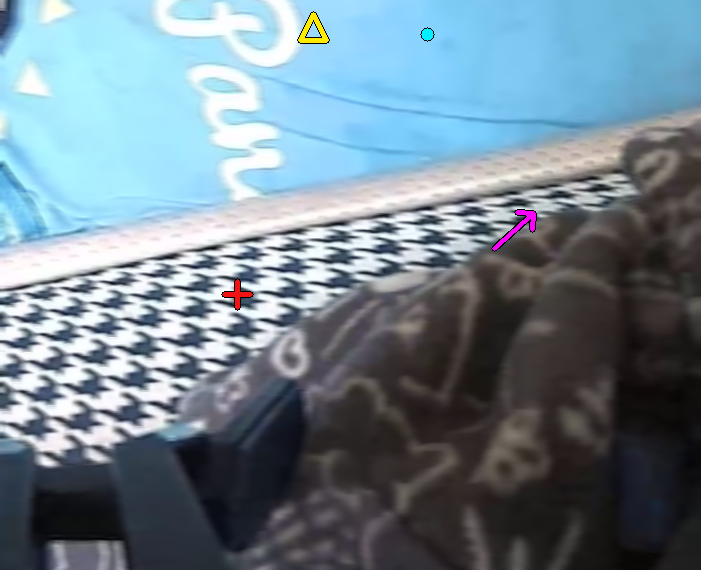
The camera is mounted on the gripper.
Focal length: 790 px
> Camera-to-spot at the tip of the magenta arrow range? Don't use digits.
forty-one centimetres
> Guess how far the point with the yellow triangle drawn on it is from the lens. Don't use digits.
forty-four centimetres
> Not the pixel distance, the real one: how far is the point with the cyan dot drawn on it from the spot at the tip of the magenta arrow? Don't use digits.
thirteen centimetres
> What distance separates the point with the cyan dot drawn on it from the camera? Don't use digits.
forty-four centimetres
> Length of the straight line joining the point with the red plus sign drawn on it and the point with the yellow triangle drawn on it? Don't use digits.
sixteen centimetres
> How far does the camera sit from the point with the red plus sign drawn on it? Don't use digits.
forty centimetres
